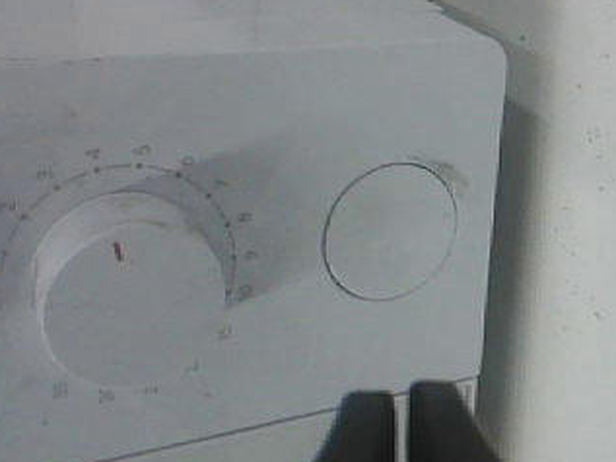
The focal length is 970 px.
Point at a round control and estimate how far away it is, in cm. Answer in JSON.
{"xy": [389, 231], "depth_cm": 23.1}
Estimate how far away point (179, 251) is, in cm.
19.3
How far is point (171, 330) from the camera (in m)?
0.197
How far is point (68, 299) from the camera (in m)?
0.189
